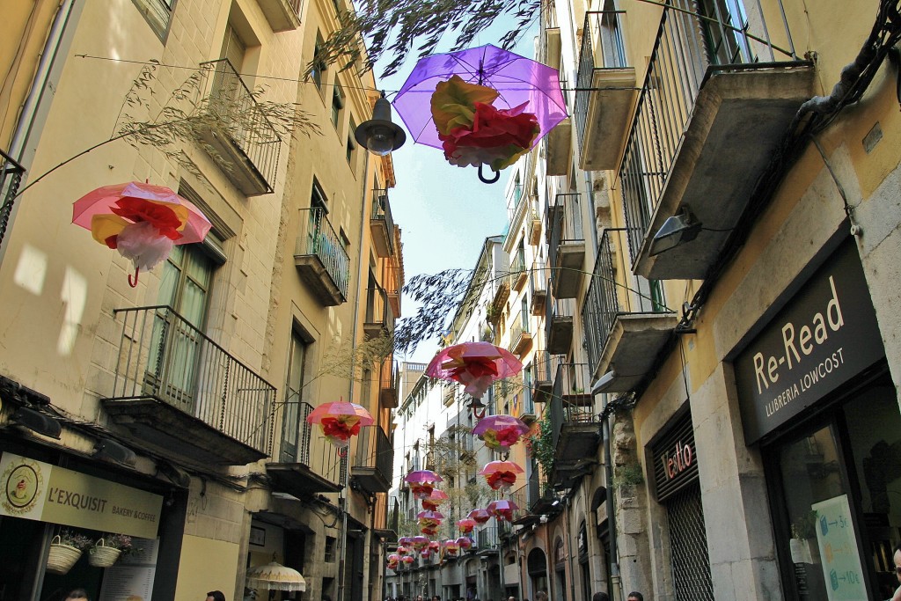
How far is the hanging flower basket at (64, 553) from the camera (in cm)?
540.2
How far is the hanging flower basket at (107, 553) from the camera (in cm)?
586.7
